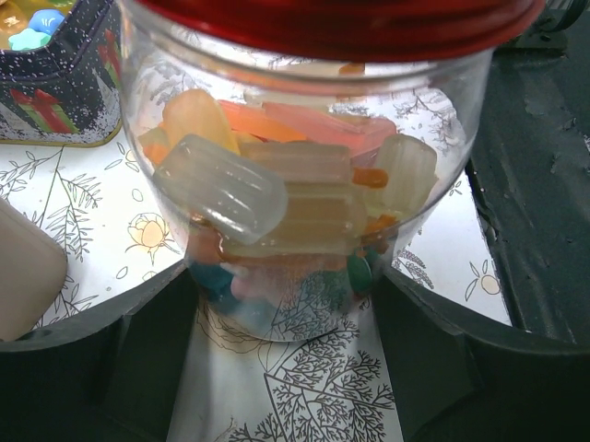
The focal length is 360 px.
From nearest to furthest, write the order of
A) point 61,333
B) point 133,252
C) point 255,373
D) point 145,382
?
point 61,333
point 145,382
point 255,373
point 133,252

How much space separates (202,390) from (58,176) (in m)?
0.127

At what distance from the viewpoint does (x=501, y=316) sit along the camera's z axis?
14.5 centimetres

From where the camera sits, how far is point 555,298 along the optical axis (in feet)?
0.498

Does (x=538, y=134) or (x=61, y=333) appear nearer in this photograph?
(x=61, y=333)

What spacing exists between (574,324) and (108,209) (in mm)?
209

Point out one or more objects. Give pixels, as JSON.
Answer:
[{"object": "clear jar", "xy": [304, 193]}]

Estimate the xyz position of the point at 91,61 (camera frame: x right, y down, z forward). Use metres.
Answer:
(-0.090, -0.075, 0.163)

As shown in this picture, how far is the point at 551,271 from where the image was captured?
158 mm

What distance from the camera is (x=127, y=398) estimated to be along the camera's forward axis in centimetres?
8.3

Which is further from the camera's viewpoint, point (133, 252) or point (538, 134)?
point (538, 134)

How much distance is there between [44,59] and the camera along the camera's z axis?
142 millimetres

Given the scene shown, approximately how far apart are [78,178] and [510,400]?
0.624 feet

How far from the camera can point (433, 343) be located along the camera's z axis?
8.5cm

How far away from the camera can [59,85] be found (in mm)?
152

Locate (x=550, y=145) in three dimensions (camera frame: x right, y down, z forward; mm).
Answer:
(142, -42, 192)

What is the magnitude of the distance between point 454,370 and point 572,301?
11.5 cm

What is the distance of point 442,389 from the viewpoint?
0.262 feet
